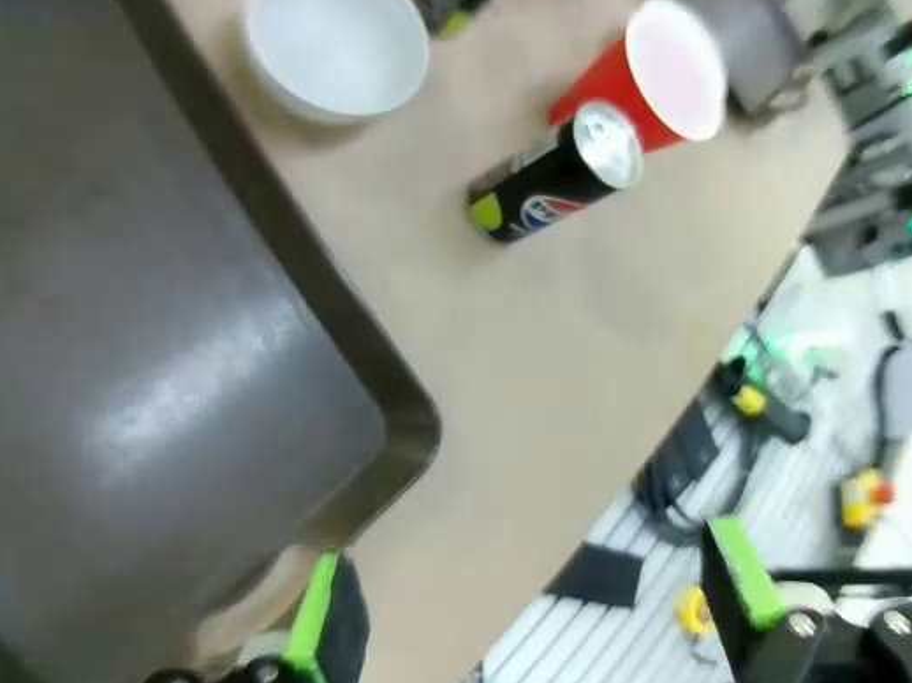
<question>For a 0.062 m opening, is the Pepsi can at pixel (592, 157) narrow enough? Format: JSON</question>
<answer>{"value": true}</answer>
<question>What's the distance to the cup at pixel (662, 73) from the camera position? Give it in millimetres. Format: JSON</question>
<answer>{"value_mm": 408}</answer>
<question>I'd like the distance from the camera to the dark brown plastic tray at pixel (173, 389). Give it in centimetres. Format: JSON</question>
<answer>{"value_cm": 28.8}</answer>
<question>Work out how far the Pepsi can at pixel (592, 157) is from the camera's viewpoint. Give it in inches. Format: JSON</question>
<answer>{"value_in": 13.2}</answer>
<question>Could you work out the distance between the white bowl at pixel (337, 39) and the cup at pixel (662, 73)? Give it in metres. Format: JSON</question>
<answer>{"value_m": 0.219}</answer>
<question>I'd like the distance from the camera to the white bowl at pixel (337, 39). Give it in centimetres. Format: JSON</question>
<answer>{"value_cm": 38.3}</answer>
